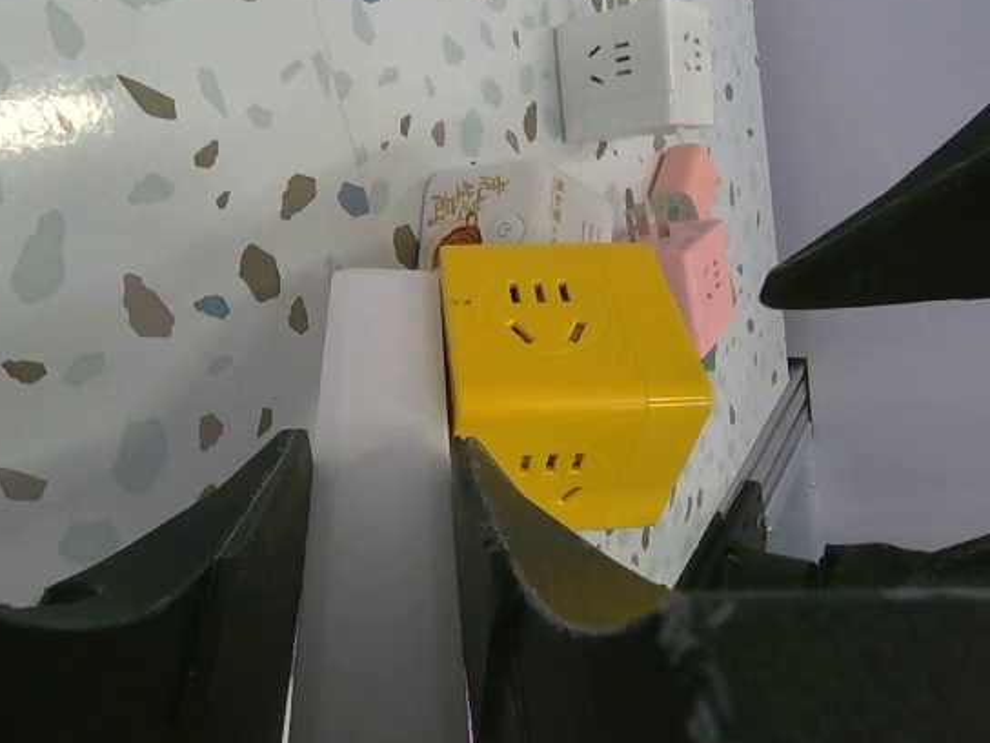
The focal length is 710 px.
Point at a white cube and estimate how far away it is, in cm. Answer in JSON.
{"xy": [632, 62], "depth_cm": 33.4}
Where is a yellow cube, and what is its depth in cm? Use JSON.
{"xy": [579, 385], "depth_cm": 15.8}
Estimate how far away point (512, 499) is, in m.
0.10
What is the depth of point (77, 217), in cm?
18.3
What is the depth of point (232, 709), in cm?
8.2
